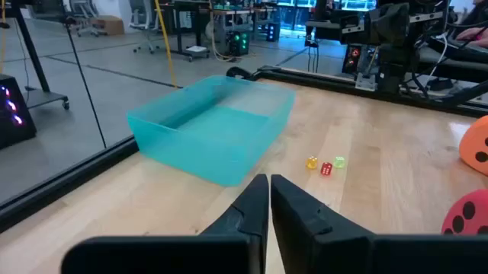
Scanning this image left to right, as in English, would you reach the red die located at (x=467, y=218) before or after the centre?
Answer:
after
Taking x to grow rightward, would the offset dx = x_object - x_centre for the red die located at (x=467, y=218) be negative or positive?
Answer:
positive
